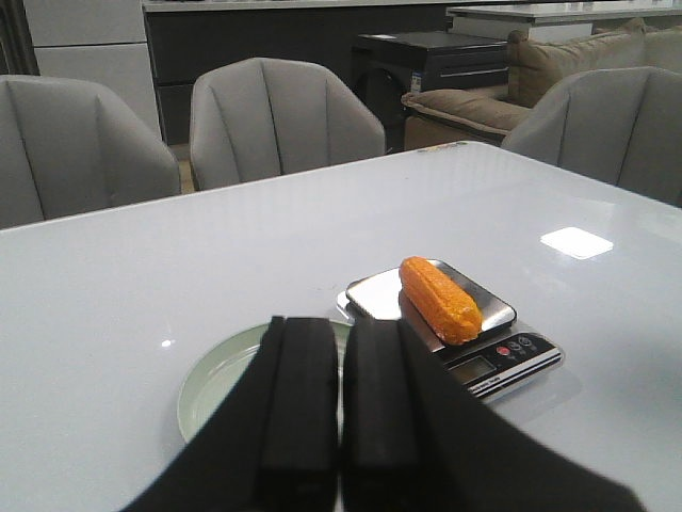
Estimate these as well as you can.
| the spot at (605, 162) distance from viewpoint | 47 inches |
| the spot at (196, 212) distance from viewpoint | 34 inches |
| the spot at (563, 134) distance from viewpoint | 46 inches |
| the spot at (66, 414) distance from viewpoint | 18 inches |
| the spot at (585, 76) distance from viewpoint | 46 inches |
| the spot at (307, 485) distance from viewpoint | 3 inches |
